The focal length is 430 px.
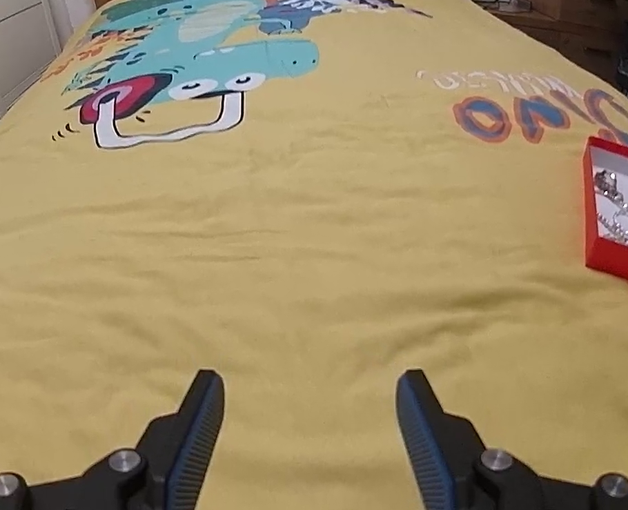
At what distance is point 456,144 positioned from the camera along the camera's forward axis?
476mm

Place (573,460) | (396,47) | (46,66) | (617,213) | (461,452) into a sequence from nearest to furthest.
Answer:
(461,452) → (573,460) → (617,213) → (396,47) → (46,66)

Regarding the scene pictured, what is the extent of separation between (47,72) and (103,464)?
143.7cm

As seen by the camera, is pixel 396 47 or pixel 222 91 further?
pixel 396 47

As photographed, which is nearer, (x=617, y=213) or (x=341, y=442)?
(x=341, y=442)

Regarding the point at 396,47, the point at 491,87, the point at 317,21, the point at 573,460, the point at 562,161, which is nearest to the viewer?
the point at 573,460

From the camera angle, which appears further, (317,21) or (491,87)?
(317,21)

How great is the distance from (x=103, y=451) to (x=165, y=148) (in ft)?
1.295

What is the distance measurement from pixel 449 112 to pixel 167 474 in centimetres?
56.1

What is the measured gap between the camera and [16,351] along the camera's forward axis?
0.315m

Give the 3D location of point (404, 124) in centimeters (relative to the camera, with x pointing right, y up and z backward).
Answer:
(11.4, 16.6, -51.4)

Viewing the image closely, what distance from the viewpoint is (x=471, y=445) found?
81 mm

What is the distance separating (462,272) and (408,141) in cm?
21.0

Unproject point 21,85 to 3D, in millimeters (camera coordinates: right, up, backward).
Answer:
(-1195, 709, -1338)

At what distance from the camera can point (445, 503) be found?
7.0 centimetres

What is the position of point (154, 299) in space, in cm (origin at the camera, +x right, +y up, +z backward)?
(-13.7, -3.8, -34.7)

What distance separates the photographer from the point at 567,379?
0.252 m

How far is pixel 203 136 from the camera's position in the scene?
0.535m

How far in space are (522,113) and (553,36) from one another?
56.72 inches

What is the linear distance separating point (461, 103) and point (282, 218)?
1.114 ft

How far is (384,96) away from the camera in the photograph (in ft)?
1.899

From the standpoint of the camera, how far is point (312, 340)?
30.6 cm

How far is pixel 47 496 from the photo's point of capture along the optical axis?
65 millimetres
